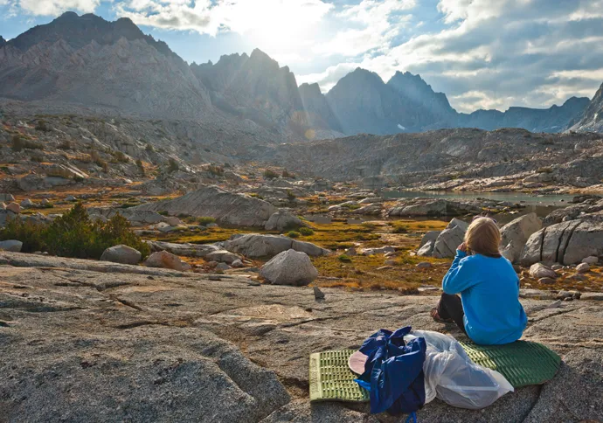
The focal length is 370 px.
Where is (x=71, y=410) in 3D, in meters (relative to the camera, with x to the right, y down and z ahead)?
(-3.09, 2.67, 4.95)

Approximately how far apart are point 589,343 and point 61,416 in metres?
8.43

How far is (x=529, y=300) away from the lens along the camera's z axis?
36.1 ft

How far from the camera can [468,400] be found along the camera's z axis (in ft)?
16.2

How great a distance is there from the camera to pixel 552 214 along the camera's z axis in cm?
3497

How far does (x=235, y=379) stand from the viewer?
5.85 meters

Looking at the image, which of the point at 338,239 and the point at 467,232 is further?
the point at 338,239

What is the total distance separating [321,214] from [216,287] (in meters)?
56.6

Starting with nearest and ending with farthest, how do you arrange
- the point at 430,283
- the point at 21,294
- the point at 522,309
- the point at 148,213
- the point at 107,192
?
the point at 522,309
the point at 21,294
the point at 430,283
the point at 148,213
the point at 107,192

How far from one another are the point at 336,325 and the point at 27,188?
3377 inches

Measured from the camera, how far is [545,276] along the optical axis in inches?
783

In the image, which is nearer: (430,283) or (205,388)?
(205,388)

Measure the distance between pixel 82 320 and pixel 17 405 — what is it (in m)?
2.92

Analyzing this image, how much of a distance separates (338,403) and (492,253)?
144 inches

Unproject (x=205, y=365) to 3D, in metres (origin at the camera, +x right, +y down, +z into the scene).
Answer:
(-1.54, 2.49, 5.95)

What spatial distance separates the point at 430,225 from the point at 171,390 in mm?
50195

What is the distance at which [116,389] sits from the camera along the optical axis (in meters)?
5.33

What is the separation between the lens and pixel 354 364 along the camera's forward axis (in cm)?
593

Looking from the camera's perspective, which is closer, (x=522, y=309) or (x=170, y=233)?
(x=522, y=309)

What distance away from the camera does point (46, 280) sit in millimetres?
10211

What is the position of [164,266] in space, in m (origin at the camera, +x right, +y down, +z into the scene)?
(-7.05, 2.86, 19.00)

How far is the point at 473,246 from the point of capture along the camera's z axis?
662 centimetres

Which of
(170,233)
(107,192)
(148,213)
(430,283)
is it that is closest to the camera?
(430,283)
